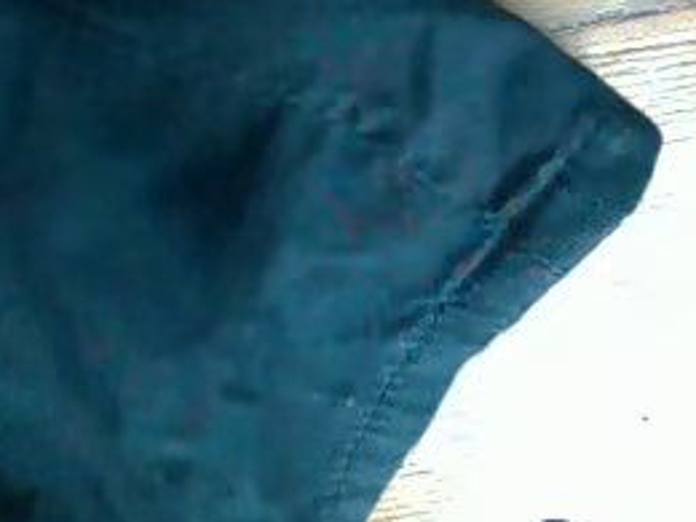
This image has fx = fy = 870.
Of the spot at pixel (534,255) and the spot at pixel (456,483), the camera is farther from the spot at pixel (456,483).
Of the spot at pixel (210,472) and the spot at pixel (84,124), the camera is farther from the spot at pixel (210,472).
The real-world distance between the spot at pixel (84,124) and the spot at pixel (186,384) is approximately 46 mm.
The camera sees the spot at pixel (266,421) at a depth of 148 mm.
